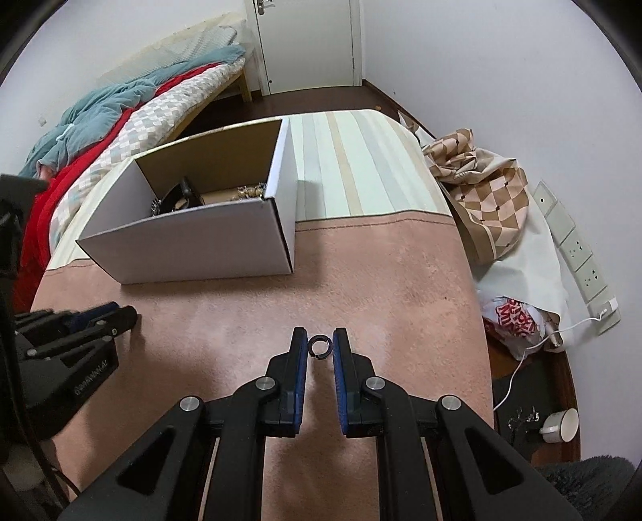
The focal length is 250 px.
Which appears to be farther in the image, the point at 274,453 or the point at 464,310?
the point at 464,310

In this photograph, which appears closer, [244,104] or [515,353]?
[515,353]

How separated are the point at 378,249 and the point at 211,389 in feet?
0.516

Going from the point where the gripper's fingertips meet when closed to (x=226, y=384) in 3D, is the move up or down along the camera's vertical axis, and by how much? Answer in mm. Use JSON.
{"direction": "down", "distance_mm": 34}

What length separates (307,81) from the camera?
1.786 metres

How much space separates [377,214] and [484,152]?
2.315ft

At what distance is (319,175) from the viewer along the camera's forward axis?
245 millimetres

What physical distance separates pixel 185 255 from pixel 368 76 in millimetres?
2380

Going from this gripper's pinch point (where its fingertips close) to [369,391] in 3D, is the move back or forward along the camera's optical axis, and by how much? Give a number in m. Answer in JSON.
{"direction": "back", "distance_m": 0.058}

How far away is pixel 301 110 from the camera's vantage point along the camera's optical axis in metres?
1.479

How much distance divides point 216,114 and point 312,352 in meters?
2.244

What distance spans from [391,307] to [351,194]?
119 mm

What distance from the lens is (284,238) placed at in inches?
5.89

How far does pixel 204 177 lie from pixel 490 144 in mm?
921

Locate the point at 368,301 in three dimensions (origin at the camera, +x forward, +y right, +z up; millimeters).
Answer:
(164, 33, -19)

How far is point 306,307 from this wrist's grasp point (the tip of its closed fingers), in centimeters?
3.9

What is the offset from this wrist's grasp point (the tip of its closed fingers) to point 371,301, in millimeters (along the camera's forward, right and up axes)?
(35, 34, 17)

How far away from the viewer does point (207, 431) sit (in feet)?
0.193

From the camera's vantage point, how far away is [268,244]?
0.151 meters

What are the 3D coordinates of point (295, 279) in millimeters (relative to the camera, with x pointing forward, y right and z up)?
(177, -17, -5)

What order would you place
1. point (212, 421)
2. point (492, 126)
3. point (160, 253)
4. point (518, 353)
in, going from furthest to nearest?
point (492, 126), point (518, 353), point (160, 253), point (212, 421)

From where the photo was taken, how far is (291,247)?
17.5cm

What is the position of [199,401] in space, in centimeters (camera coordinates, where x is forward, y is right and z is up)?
(6.2, -3.7, -4.0)

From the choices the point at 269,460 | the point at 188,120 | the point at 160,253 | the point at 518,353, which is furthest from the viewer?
the point at 188,120

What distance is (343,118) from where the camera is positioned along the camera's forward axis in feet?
1.066

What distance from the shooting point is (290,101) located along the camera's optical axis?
5.357 feet

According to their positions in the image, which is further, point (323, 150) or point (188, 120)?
point (188, 120)
